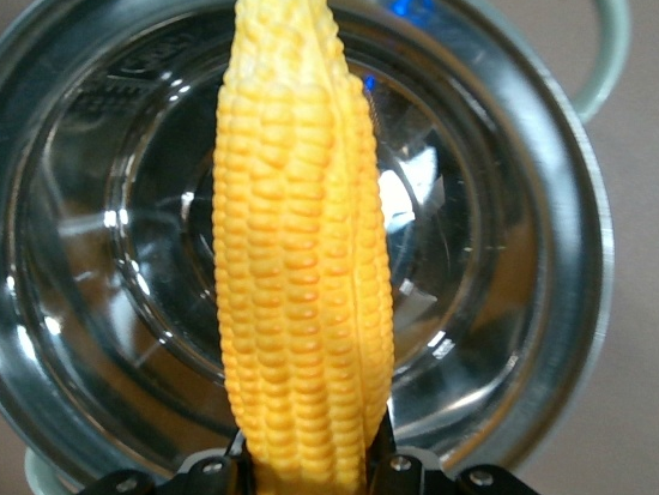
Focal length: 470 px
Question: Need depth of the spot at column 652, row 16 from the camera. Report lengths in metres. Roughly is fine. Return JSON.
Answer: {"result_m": 0.25}

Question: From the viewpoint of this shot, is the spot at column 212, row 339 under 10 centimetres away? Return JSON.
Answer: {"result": false}

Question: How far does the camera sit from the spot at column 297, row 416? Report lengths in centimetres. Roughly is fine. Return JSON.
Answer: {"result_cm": 11}

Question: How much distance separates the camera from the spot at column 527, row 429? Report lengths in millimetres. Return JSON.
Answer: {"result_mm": 177}

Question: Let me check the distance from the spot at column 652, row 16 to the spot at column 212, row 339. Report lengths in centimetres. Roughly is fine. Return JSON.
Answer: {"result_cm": 30}

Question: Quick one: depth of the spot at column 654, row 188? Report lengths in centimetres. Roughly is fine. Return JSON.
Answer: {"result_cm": 27}

